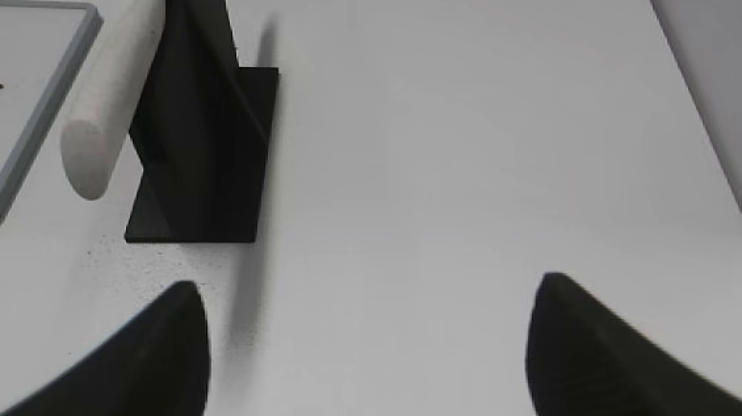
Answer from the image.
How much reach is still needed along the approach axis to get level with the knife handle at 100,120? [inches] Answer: about 5.5 inches
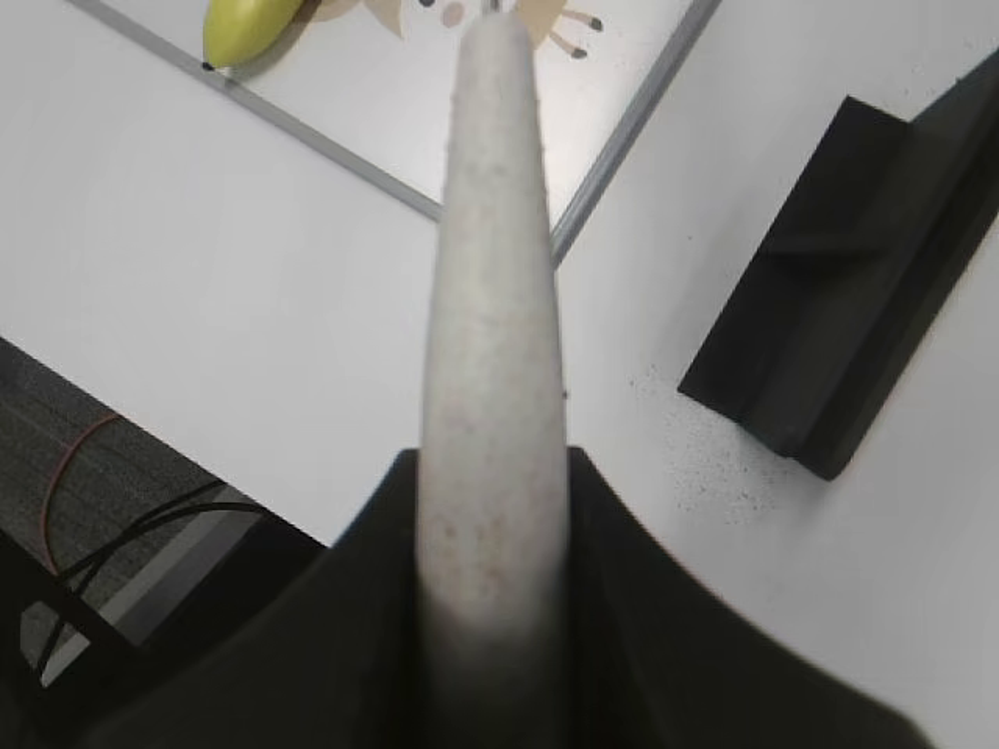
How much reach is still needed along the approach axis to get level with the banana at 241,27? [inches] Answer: about 12.5 inches
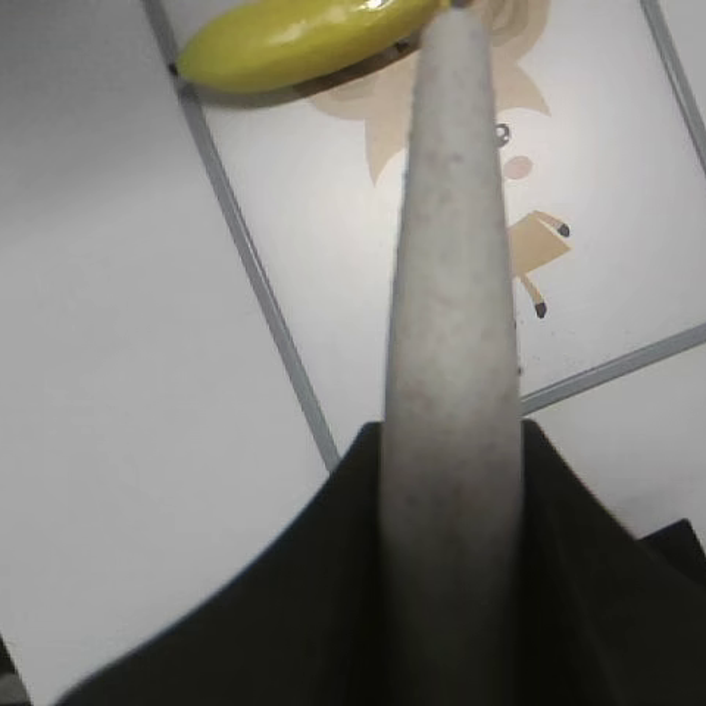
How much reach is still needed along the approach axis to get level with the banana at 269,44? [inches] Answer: about 9.4 inches
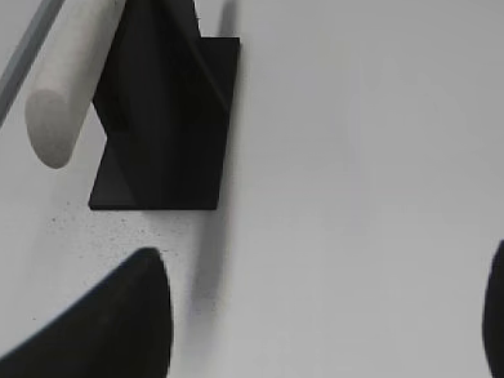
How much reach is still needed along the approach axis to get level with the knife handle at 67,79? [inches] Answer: about 5.7 inches
